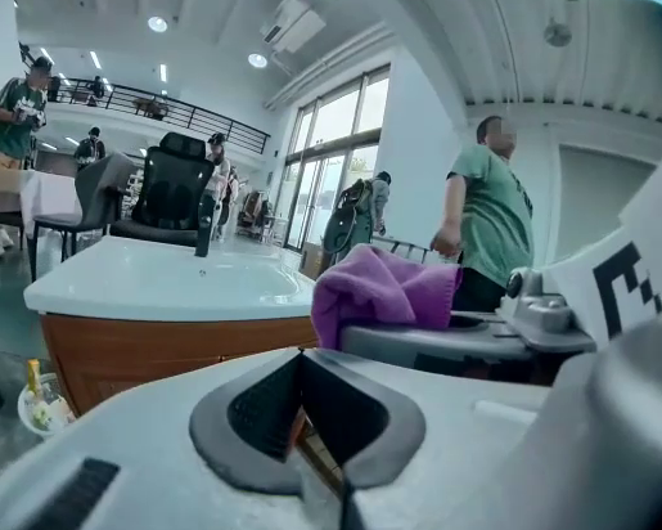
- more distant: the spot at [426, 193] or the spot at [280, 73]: The spot at [280, 73]
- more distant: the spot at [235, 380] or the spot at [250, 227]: The spot at [250, 227]
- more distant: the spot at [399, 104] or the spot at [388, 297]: The spot at [399, 104]
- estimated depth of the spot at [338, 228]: 1.7m
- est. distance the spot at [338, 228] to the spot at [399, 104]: 2.5m
